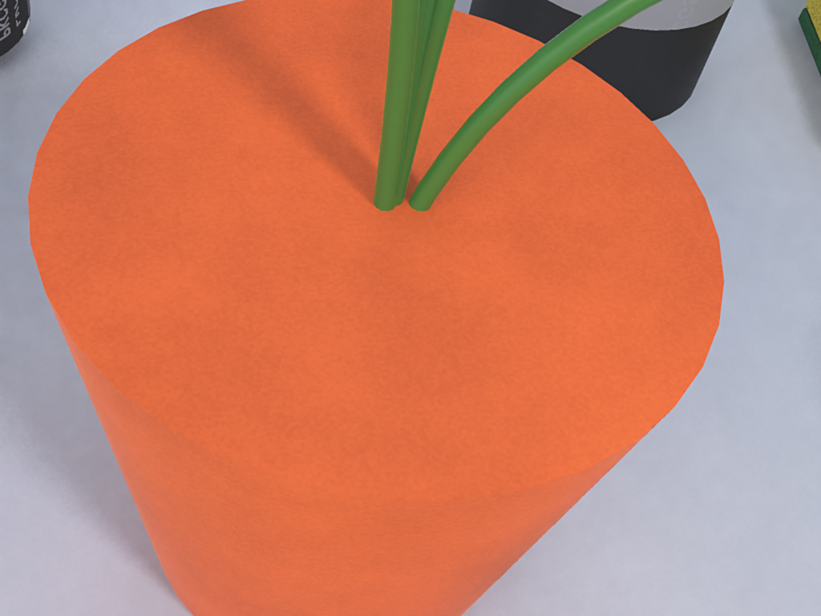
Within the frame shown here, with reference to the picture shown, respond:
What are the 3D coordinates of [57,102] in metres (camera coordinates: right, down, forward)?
(-0.110, -0.064, 0.345)

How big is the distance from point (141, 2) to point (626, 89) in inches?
6.70

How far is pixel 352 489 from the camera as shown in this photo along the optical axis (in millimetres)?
151

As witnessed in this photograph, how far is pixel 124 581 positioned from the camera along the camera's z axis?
0.249 meters

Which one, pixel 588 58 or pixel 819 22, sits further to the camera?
pixel 819 22

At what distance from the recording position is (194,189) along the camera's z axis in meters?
0.183

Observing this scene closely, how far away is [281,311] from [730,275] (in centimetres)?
21.3

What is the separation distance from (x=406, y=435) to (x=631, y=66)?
23.9cm

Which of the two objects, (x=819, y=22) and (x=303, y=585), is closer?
(x=303, y=585)

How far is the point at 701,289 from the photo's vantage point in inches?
7.35

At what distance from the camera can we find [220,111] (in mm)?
196

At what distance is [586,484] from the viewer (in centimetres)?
17.3

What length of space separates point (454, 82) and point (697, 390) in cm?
14.0

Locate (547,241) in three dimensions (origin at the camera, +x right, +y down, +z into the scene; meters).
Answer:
(0.023, -0.011, 0.188)

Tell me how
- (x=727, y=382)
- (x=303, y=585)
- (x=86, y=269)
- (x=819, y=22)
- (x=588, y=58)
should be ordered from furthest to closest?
1. (x=819, y=22)
2. (x=588, y=58)
3. (x=727, y=382)
4. (x=303, y=585)
5. (x=86, y=269)

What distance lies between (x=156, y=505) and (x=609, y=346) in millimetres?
82

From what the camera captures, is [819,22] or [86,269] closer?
[86,269]

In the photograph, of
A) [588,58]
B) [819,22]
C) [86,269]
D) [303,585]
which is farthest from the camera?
[819,22]

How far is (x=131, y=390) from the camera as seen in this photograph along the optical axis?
0.156 m

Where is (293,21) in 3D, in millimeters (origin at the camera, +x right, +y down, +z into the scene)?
(-23, -56, 216)

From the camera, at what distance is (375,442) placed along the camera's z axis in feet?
0.514

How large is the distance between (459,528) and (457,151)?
0.195ft

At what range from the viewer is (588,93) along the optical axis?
0.217 metres
